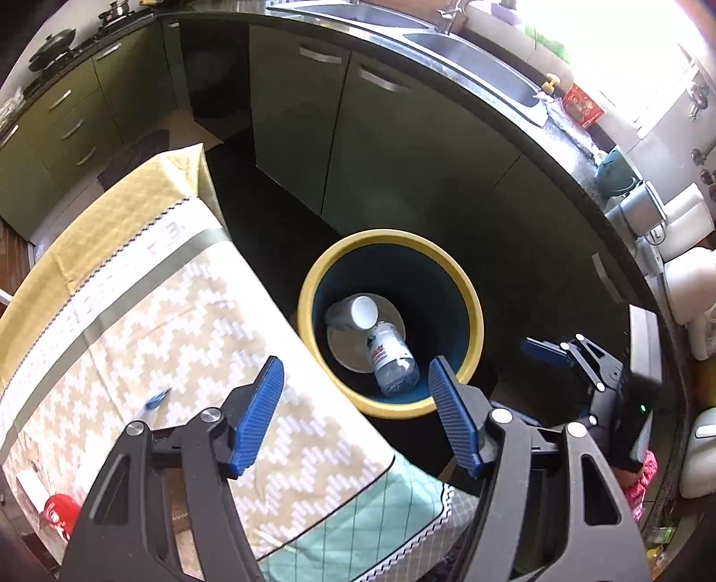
* **the yellow-rimmed bin at (465, 286) depth estimate:** 349 mm
* **the table at (156, 313)–the white cup at (364, 312) distance:** 262 mm
* **the white cup at (364, 312)/the small blue scrap at (156, 398) closer to camera:** the small blue scrap
* **camera depth of the surface at (480, 365):** 971 mm
* **3D dist the small blue scrap at (156, 398) to the yellow-rimmed bin at (465, 286):** 377 mm
